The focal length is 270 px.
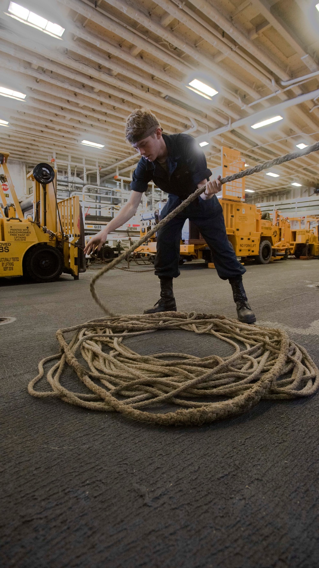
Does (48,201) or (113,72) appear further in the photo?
(113,72)

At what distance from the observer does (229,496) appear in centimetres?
55

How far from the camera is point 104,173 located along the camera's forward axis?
12.8 metres

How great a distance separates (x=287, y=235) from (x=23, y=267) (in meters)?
8.97

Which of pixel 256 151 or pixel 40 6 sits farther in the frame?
pixel 256 151

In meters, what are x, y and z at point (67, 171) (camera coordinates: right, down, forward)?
(-4.33, -5.26, 12.45)

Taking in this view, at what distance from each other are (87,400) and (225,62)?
6.93 metres

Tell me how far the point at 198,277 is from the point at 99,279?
1709 millimetres

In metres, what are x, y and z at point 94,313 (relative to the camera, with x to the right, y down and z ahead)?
(-0.53, 0.24, 2.18)

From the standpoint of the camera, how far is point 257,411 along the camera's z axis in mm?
851

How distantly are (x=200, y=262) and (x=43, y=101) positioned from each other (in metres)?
6.07

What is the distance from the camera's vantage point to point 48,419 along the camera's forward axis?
0.82 meters

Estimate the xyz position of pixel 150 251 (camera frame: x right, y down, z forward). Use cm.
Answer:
(-23, -87, 711)

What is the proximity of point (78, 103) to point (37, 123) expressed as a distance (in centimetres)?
163

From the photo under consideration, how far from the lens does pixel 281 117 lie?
7.39 m

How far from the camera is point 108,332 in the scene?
1.53m

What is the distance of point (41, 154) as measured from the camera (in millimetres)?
10102

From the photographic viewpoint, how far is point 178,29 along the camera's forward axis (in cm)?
465

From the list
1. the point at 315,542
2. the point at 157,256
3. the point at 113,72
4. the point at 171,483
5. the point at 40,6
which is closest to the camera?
the point at 315,542

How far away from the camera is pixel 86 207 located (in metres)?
9.48

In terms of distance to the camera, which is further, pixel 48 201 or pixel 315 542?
pixel 48 201

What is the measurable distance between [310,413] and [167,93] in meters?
7.20

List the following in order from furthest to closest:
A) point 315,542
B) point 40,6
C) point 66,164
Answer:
1. point 66,164
2. point 40,6
3. point 315,542
